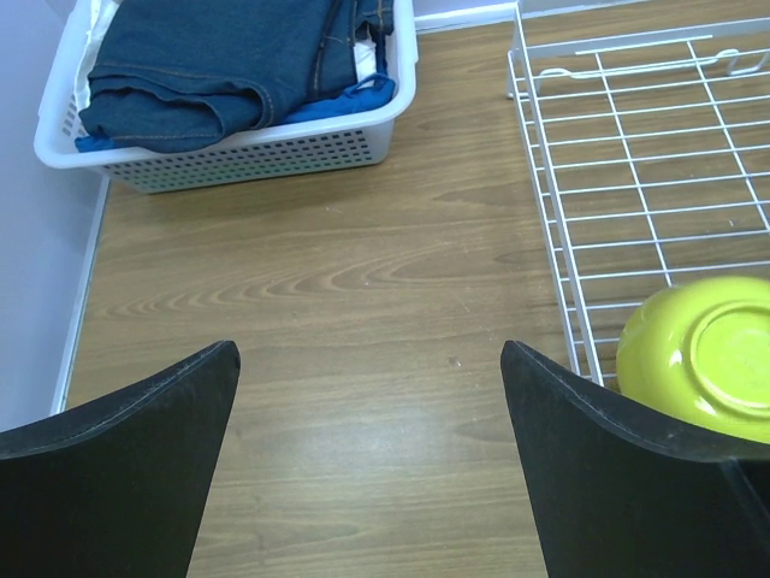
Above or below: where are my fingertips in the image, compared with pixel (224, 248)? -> The fingertips appear below pixel (224, 248) in the image.
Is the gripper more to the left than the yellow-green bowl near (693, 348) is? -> yes
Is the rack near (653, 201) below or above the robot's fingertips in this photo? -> In the photo, the rack near (653, 201) is above the robot's fingertips.
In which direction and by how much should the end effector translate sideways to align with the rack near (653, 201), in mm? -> Roughly 253 millimetres right.
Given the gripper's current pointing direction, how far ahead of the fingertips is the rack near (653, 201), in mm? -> Roughly 263 millimetres ahead of the tips.
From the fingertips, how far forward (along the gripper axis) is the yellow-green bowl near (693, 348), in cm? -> Approximately 5.5 centimetres.
